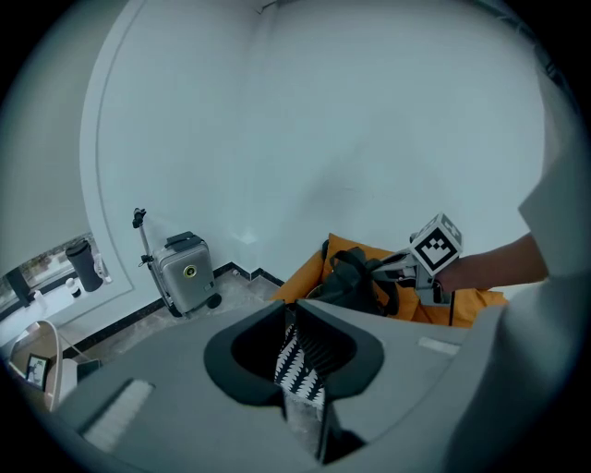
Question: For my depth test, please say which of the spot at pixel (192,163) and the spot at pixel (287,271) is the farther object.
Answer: The spot at pixel (287,271).

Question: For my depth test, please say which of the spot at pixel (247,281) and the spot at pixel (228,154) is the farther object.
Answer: The spot at pixel (247,281).

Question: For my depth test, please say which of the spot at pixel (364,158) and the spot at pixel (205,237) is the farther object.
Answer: The spot at pixel (205,237).

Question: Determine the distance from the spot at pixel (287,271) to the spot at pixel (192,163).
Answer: 114.1 cm.

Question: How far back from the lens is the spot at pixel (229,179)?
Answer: 107.8 cm.

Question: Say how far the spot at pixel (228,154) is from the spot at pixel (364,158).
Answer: 100.5 cm.

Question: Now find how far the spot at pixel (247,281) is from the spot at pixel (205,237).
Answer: 60.5 cm.

